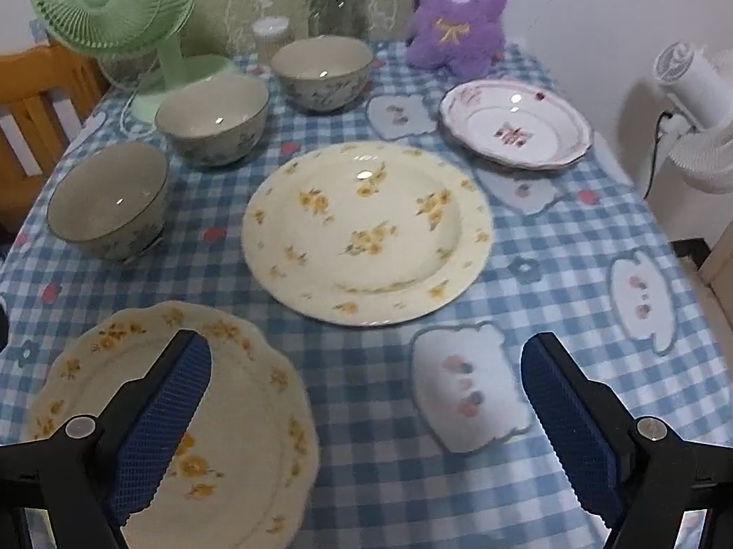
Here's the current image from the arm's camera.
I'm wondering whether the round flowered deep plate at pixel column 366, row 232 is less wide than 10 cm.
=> No
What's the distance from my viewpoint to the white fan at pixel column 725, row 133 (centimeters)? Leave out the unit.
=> 54.6
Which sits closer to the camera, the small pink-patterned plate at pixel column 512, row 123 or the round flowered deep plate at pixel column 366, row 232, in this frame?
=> round flowered deep plate
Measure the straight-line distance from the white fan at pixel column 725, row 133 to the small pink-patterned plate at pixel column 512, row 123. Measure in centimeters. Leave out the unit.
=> 43.9
